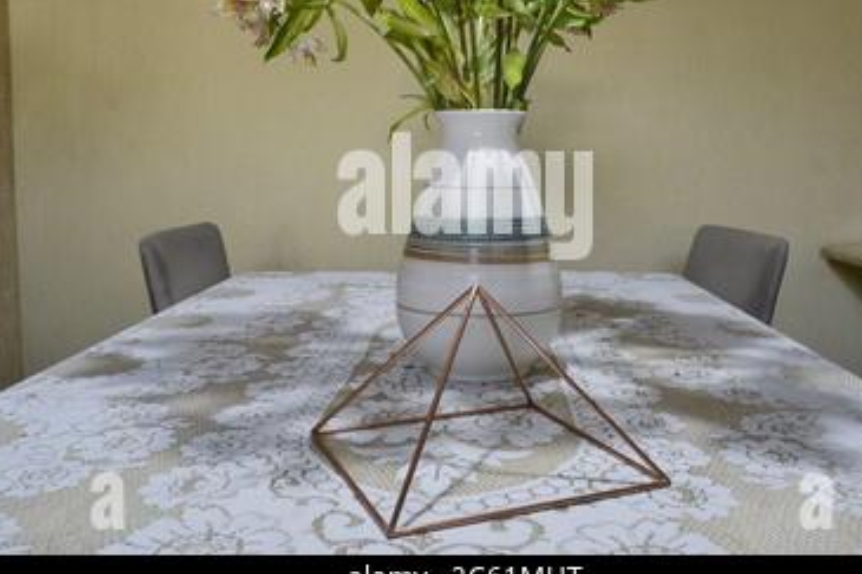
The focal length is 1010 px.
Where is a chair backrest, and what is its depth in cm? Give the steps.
Pixel: (740, 268)
Edge pixels: (693, 244), (778, 289)
Size in the image = sqrt((778 - 693)**2 + (289 - 244)**2) = 96 px
Actual size ~ 20.1 cm
Distance = focal length * actual size / size in the image = 1010 * 20.1 / 96 = 211.5 cm
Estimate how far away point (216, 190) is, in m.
2.945
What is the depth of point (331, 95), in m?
2.908
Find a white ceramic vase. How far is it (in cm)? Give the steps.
Pixel: (480, 249)
Edge pixels: (478, 381), (485, 112)
Size in the image = sqrt((485 - 478)**2 + (381 - 112)**2) = 269 px
Actual size ~ 33.3 cm
Distance = focal length * actual size / size in the image = 1010 * 33.3 / 269 = 125.0 cm
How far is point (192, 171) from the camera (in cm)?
293.6
